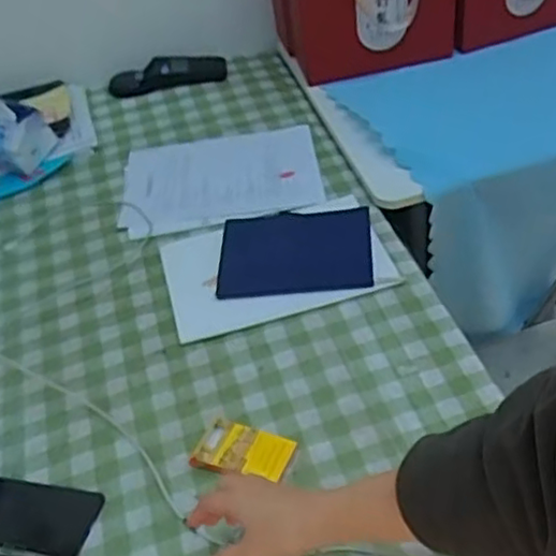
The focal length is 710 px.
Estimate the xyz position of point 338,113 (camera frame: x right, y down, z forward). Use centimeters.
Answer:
(10.4, -26.9, 119.0)

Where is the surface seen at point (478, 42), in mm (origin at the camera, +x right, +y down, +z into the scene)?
(370, -430, 1304)

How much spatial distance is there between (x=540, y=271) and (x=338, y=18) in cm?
54.0

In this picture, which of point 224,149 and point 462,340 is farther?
point 224,149

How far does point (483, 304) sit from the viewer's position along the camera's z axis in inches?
47.18

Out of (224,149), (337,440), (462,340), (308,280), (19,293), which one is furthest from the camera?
(224,149)

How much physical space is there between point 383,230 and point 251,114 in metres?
0.385

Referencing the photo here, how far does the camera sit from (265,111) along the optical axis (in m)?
1.257

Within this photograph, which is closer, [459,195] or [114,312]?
[114,312]

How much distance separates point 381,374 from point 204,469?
8.85 inches

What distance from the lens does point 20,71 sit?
5.409 feet

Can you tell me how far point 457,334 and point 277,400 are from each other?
0.231 metres

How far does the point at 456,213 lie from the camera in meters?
1.084

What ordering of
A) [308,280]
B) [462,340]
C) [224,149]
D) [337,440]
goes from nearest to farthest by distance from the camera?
[337,440]
[462,340]
[308,280]
[224,149]

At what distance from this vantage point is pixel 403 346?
0.829 meters

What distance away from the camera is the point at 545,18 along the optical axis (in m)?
1.362

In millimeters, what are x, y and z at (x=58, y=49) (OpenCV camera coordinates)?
(-464, -486, 1638)

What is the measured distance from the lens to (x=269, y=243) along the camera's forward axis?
3.254 feet

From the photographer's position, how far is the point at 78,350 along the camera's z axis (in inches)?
36.05

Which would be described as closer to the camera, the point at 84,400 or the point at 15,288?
the point at 84,400

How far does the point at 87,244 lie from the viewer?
1.076m

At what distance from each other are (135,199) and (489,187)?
542 mm

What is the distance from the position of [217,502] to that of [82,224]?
642 millimetres
